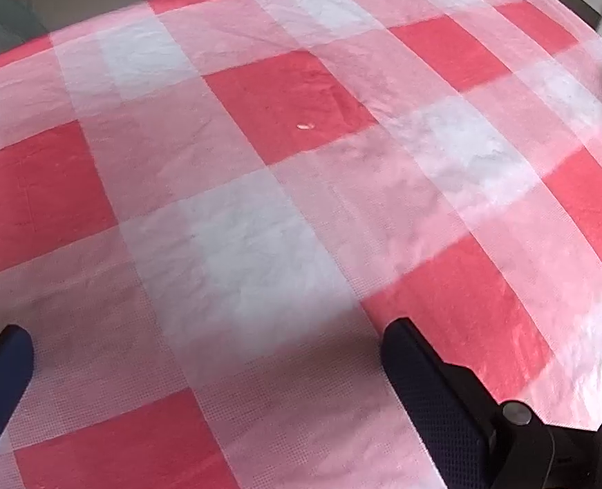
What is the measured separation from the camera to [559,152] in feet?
0.60

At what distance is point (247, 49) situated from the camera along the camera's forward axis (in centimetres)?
17.9

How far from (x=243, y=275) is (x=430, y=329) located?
62mm

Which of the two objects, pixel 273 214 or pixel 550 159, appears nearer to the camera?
pixel 273 214

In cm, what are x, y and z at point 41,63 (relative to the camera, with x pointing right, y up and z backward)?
(-11.8, 8.5, -15.7)

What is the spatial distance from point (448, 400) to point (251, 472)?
54 mm

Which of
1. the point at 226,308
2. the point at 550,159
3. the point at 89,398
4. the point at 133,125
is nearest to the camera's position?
the point at 89,398

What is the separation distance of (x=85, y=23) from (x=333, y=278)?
176 millimetres

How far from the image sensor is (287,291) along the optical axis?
12.8 cm

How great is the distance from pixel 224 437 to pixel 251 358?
0.077 ft

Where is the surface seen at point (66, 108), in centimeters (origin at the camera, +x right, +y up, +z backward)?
(-9.4, 5.6, -14.7)

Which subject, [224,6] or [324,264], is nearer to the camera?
[324,264]

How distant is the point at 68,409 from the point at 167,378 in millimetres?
30

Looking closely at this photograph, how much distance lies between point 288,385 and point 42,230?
3.65 inches

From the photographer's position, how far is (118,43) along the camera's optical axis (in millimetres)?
171

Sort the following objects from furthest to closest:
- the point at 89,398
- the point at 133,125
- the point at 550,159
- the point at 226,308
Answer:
the point at 550,159, the point at 133,125, the point at 226,308, the point at 89,398

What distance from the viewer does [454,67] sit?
20.0 cm

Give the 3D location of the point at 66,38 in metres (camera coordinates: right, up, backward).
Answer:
(-0.112, 0.103, -0.168)

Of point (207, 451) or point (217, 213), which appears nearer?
point (207, 451)

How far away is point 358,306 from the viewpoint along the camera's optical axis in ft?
0.42

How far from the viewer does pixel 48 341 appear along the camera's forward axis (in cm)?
10.5

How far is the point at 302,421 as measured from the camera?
110 millimetres

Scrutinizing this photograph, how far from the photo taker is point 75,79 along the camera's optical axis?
6.12 inches
